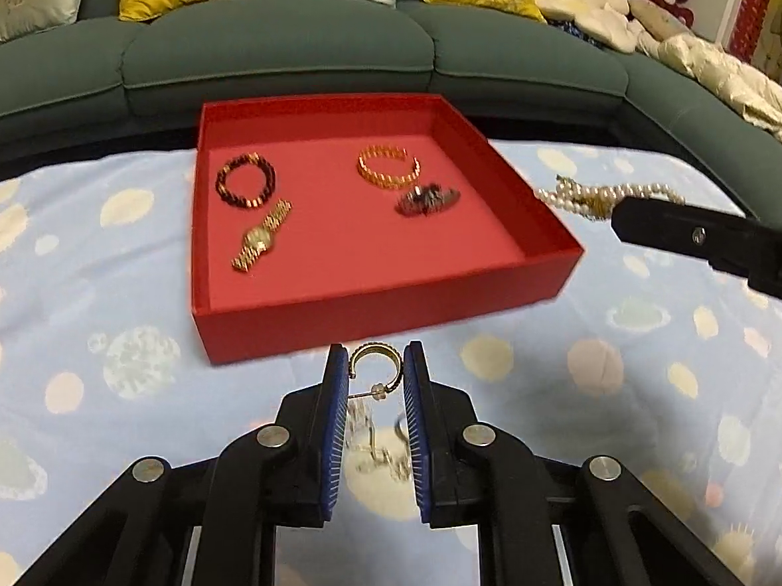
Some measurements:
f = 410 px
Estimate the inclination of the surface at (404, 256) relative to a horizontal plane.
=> About 1 degree
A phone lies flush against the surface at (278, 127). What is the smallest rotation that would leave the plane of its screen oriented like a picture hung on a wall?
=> About 4 degrees
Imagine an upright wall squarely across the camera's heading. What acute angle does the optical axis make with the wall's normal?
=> About 49 degrees
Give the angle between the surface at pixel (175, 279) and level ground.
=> About 0 degrees
